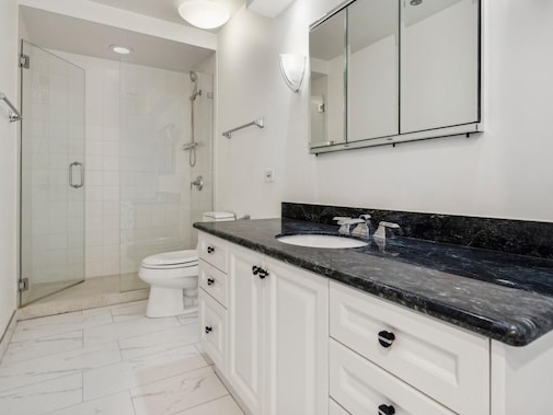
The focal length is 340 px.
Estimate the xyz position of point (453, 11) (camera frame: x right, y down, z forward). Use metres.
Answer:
(0.62, -0.69, 1.16)

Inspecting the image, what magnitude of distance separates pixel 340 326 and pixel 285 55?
1599 millimetres

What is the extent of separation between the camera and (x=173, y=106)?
3281mm

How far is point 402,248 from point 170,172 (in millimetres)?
2639

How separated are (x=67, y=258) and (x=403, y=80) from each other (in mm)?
3128

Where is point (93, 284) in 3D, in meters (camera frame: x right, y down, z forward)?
(-1.64, 0.69, 3.22)

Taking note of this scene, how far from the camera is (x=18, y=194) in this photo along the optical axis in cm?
261

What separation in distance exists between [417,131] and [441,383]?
3.10ft

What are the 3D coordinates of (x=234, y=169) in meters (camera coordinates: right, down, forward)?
(-0.34, -0.32, 2.84)

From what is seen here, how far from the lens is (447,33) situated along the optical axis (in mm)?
1181

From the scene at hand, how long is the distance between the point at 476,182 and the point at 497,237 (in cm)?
19

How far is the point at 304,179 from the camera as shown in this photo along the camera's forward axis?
6.54 ft

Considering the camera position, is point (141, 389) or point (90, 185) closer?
point (141, 389)

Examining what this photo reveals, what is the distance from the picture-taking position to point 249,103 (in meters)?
2.59

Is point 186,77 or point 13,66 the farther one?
point 186,77

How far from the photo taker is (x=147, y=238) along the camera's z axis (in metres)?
3.18

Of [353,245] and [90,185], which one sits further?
[90,185]

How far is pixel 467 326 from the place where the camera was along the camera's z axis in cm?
56

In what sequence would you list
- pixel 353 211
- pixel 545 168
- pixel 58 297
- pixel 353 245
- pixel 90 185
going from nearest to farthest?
pixel 545 168 → pixel 353 245 → pixel 353 211 → pixel 58 297 → pixel 90 185

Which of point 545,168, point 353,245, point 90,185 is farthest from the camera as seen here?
point 90,185

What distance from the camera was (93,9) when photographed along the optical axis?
261 cm

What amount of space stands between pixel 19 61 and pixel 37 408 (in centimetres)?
226

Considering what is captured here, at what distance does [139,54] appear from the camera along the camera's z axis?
3.21 metres
